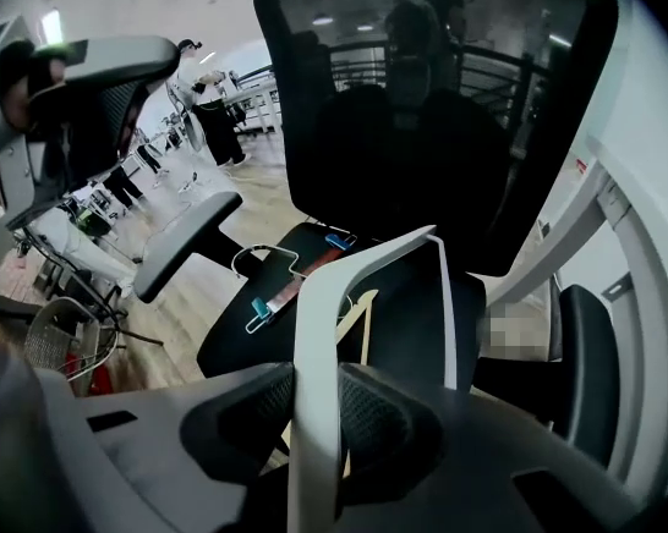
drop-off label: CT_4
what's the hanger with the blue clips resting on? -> the black chair seat
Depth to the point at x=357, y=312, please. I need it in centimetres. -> around 36.1 centimetres
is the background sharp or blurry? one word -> Blurry
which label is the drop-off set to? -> The drop-off label is CT_4.
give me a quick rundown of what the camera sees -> A black office chair with a mesh back fills the middle of the view, with hangers on its seat and grey and black gripper parts in the foreground. Behind it is a bright room with a light wood-look floor, tables and a person in a dark cap standing at the upper left. A wire basket is on the left and a white frame runs down the right side.
